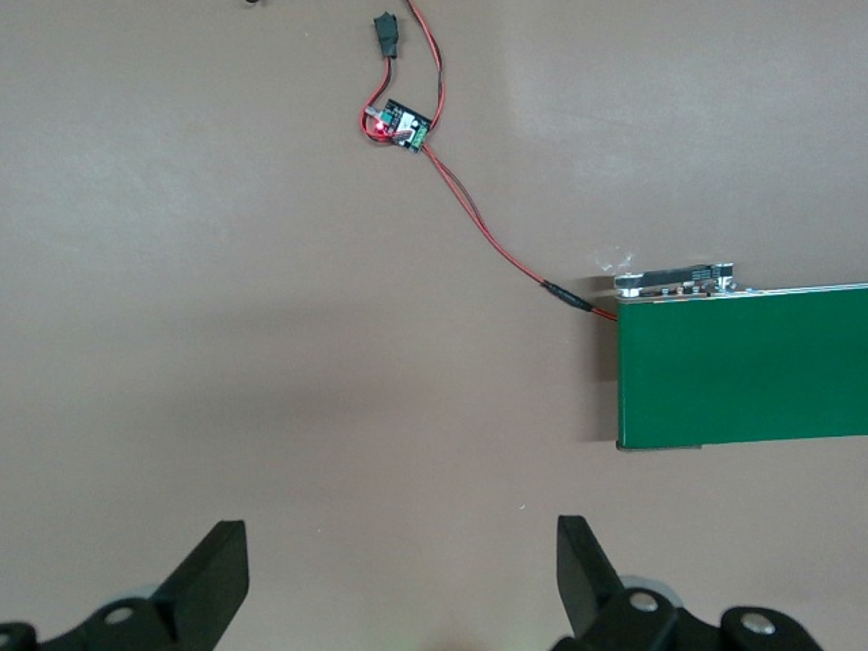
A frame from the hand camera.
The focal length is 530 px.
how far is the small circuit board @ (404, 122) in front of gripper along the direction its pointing 381 mm
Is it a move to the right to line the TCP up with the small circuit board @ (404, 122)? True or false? false
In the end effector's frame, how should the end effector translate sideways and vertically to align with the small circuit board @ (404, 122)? 24 mm left / 238 mm up
